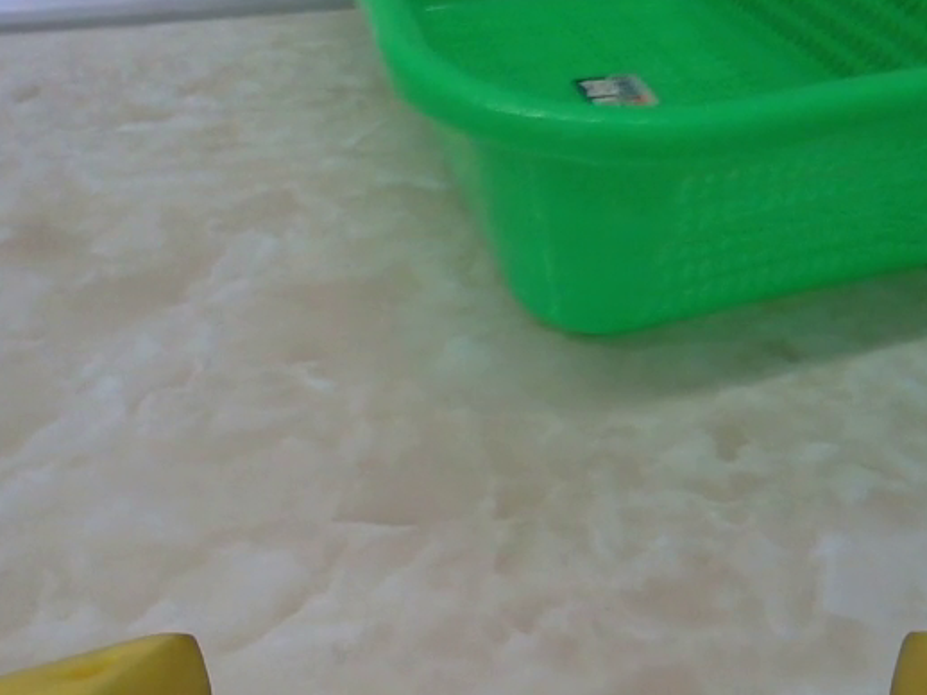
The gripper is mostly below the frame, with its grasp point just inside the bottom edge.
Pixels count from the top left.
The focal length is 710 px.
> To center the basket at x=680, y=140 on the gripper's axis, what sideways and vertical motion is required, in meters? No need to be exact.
Right 0.03 meters, then up 0.06 meters
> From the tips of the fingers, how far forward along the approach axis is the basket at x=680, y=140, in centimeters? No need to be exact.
Approx. 10 centimeters
